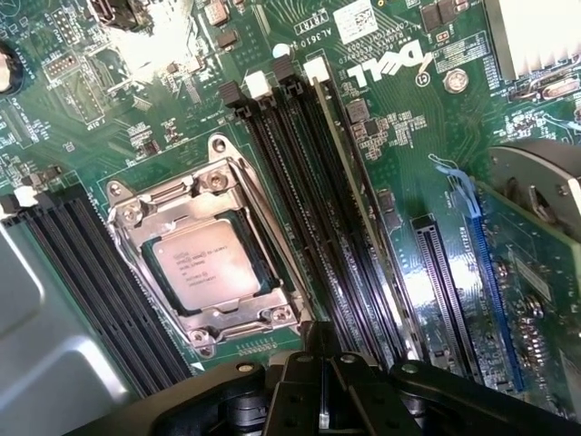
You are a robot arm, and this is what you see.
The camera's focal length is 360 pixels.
distance camera the green motherboard at pixel (399,136)
[centimeters] Number only.

13.8

Let me know the depth of the point at (506,73). [centimeters] Number only.

12.0

Please report the distance between the lens and the point at (477,77). [centimeters] Number only.

12.7

how far apart the point at (152,119) and the green motherboard at pixel (399,136)
[centimeters] Number only.

10.3

The point at (351,29) vs the point at (152,119), which is nearer the lens?

point at (351,29)

